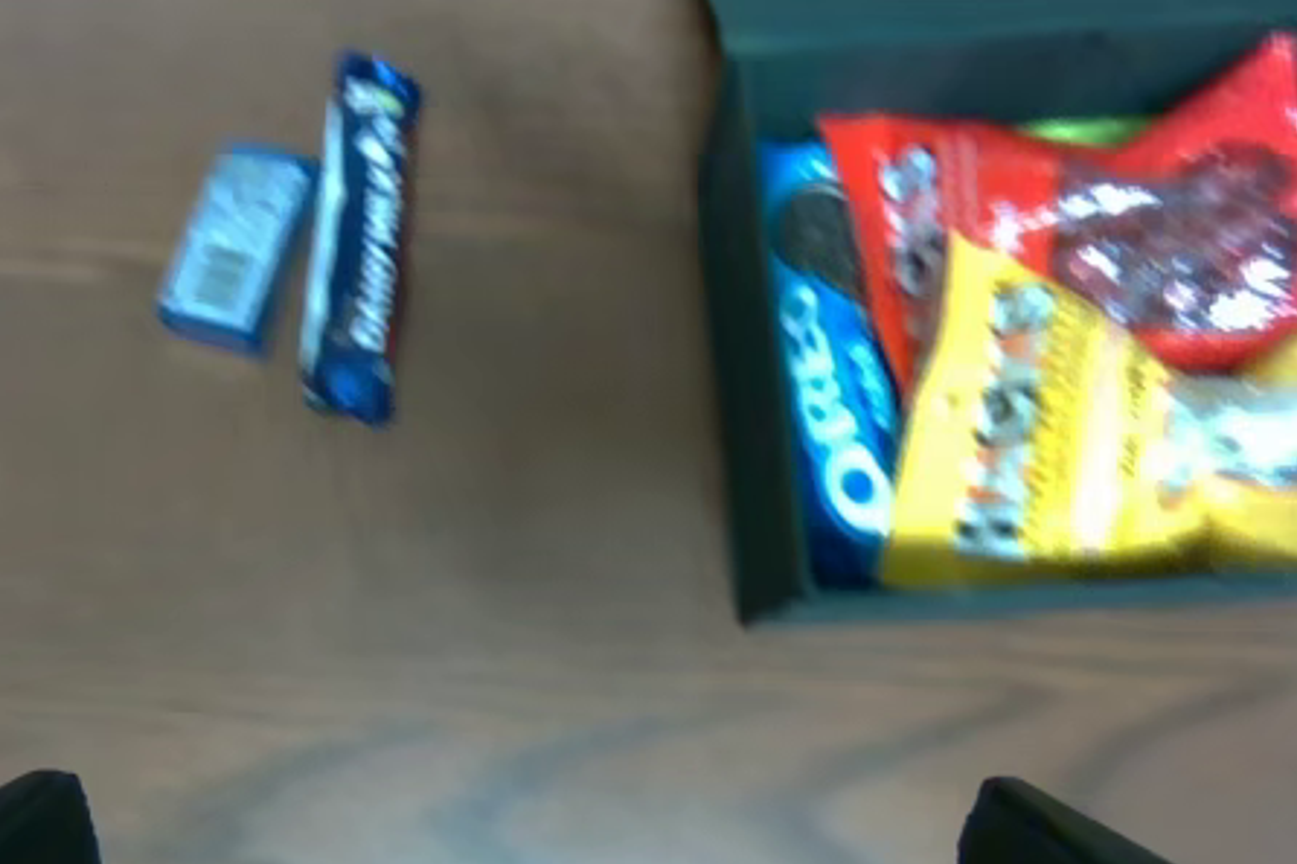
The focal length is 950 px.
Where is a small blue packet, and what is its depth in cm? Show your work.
Position in the image: (257, 190)
Endpoints: (204, 339), (267, 149)
Apparent size = √((267 − 204)² + (339 − 149)²) = 200 px
True size ≈ 7.9 cm
Distance = focal length × true size ÷ apparent size = 950 × 7.9 ÷ 200 = 37.5 cm
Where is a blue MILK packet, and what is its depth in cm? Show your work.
Position in the image: (353, 286)
Endpoints: (316, 234), (403, 242)
Apparent size = √((403 − 316)² + (242 − 234)²) = 87 px
True size ≈ 3.4 cm
Distance = focal length × true size ÷ apparent size = 950 × 3.4 ÷ 87 = 37.1 cm
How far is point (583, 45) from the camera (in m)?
0.40
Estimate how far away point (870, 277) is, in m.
0.32
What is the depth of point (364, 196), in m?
0.36
